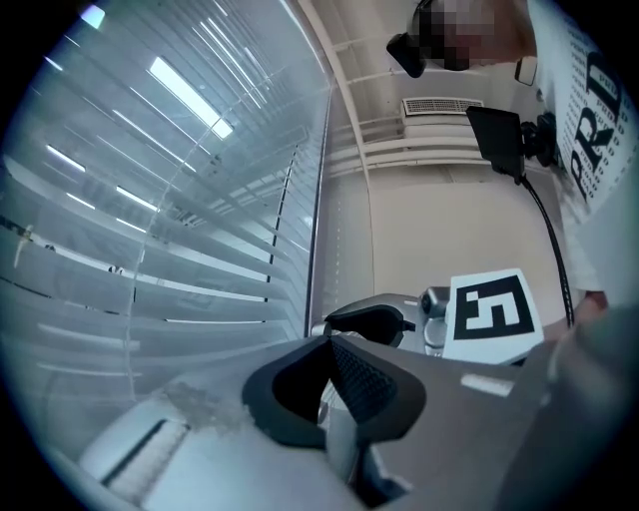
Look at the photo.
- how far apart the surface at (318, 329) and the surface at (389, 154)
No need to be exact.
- roughly 2.0 meters
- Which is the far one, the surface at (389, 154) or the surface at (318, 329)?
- the surface at (389, 154)
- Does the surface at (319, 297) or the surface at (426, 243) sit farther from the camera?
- the surface at (426, 243)
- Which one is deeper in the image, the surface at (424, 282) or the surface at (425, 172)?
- the surface at (425, 172)
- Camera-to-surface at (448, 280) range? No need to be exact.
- roughly 1.2 meters
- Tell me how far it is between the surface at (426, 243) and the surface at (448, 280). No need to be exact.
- roughly 0.4 meters
